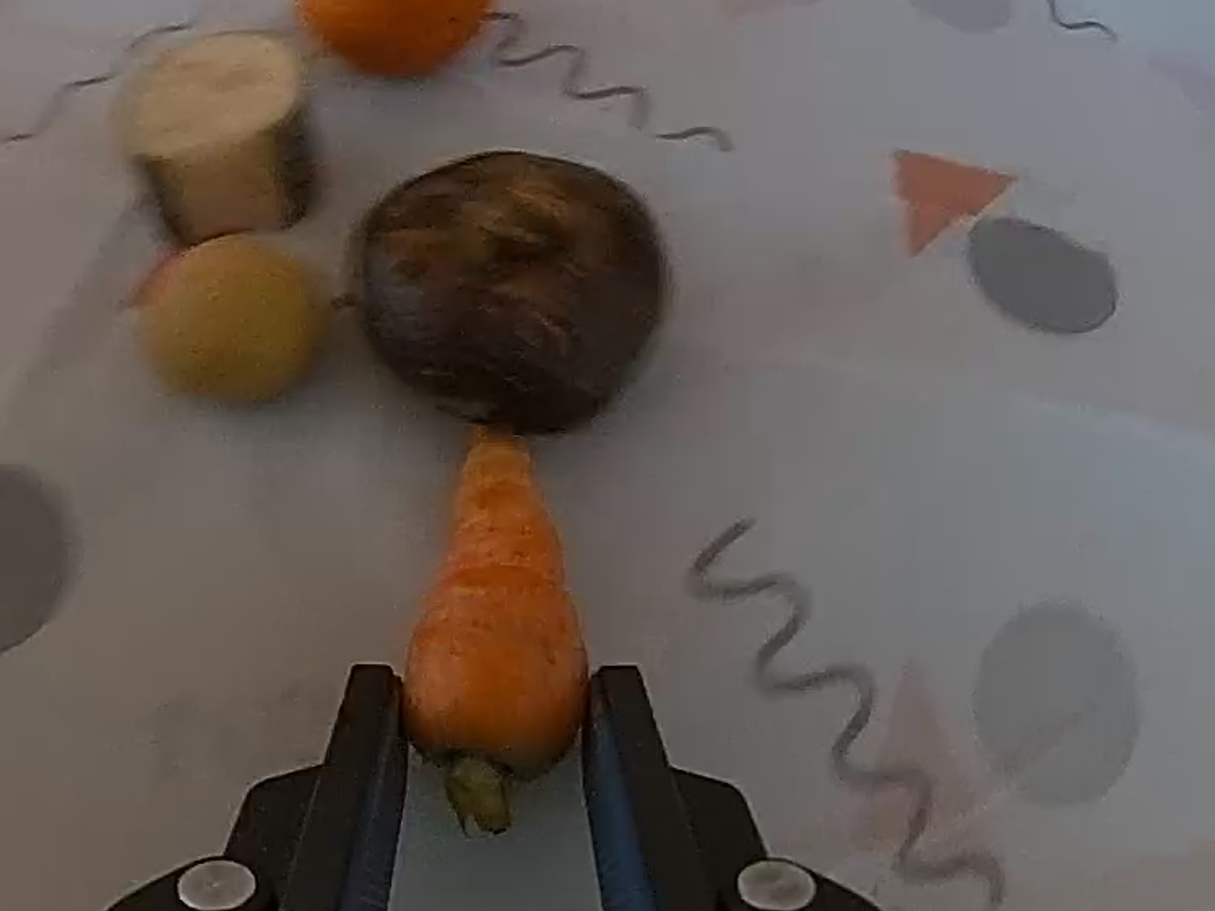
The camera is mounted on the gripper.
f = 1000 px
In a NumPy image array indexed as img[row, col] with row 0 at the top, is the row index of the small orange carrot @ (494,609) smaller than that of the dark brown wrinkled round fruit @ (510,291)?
No
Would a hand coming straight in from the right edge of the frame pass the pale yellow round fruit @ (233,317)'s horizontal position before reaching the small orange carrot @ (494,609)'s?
No
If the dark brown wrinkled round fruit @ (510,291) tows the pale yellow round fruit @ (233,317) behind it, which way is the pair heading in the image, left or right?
Right
